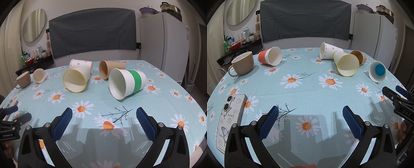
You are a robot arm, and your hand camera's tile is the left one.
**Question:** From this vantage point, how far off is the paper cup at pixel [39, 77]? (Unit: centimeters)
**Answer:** Approximately 31.2 centimeters.

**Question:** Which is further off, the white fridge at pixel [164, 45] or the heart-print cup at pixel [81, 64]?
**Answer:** The white fridge.

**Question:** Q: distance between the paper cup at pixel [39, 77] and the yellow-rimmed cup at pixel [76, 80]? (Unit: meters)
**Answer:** Approximately 0.251 meters.

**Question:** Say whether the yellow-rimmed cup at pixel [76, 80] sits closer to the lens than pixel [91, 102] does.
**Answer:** No.

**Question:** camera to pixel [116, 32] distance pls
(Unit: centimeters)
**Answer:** Approximately 81.9 centimeters.

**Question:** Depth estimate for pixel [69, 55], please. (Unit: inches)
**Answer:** Approximately 37.3 inches.

